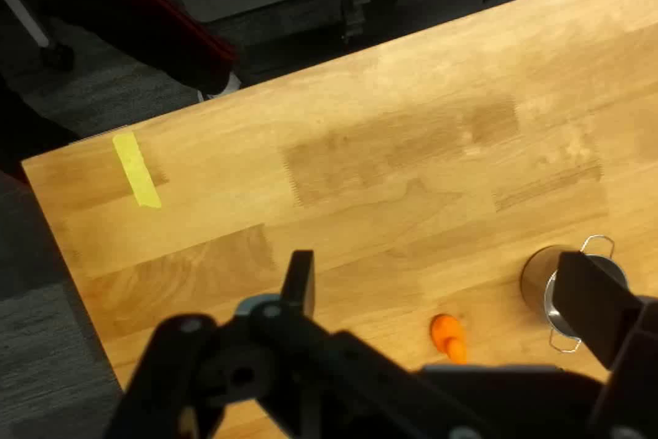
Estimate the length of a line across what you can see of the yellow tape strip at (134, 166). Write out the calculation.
Actual span ≈ 8.9 cm
Edge pixels: (121, 133), (150, 207)
Span in pixels = sqrt((150 - 121)^2 + (207 - 133)^2) = 79 px
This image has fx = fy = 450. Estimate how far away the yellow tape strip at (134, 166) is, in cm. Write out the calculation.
Depth = focal length * actual span / span in pixels = 450 * 8.9 / 79 = 50.7 cm
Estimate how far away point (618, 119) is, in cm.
52.6
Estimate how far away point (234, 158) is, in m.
0.513
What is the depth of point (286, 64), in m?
1.264
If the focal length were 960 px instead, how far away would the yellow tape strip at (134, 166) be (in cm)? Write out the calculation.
Depth = focal length * actual span / span in pixels = 960 * 8.9 / 79 = 108.2 cm
